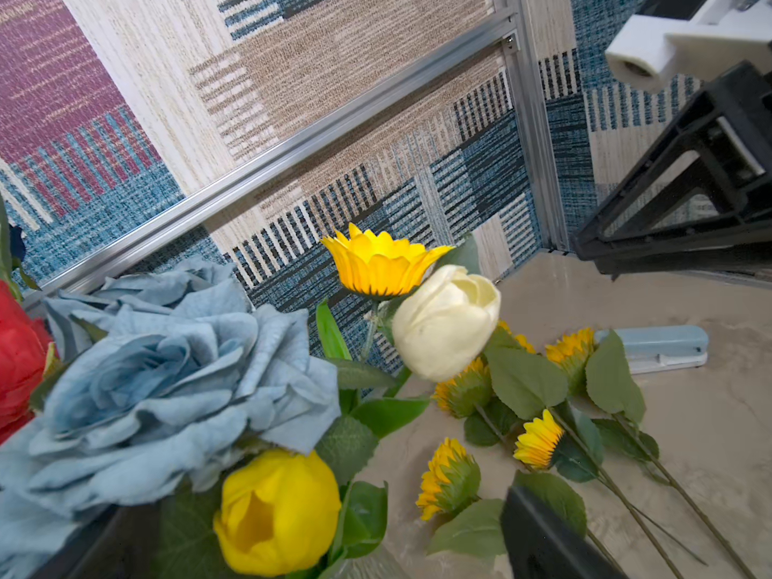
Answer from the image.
Query: If this photo were flipped upside down, would the white tulip seen at (x=443, y=324) appear below the sunflower stem seen at (x=722, y=541)?
Result: Yes.
Query: To blur out the sunflower stem seen at (x=722, y=541) for privacy, which half of the image can stay sharp, left or right?
Result: Left.
Query: From the camera's angle, does the sunflower stem seen at (x=722, y=541) head right if it's pushed at the white tulip seen at (x=443, y=324)?
Result: No.
